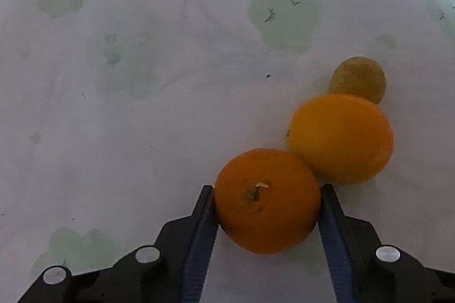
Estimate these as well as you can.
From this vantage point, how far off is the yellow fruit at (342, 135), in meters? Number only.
0.119
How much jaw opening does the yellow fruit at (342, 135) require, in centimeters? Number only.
4.2
